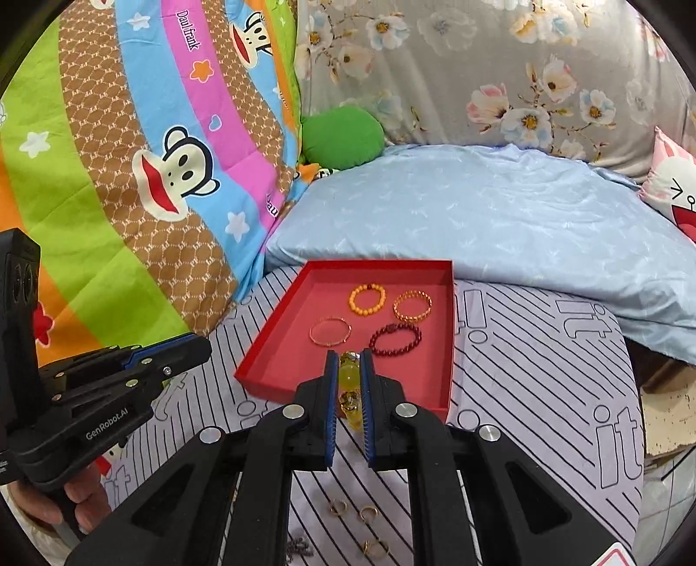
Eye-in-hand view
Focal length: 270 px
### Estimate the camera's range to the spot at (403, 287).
It's about 0.425m away.

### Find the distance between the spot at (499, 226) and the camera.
Around 0.454m.

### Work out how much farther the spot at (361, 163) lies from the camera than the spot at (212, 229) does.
0.497m.

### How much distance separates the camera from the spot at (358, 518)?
Its depth is about 0.186m.

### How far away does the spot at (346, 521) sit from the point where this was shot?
Maybe 0.185m.

